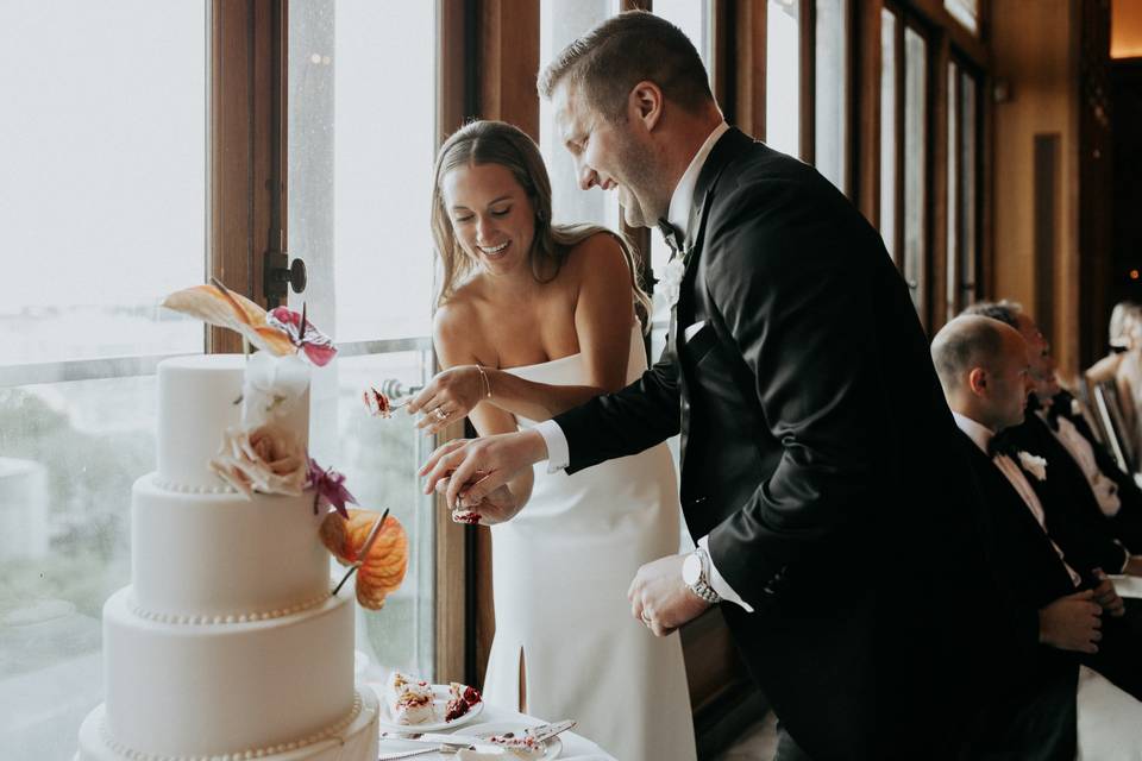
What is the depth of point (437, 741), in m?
1.656
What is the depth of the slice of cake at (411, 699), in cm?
174.1
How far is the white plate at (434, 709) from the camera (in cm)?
174.2
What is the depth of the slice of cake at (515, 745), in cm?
160.0
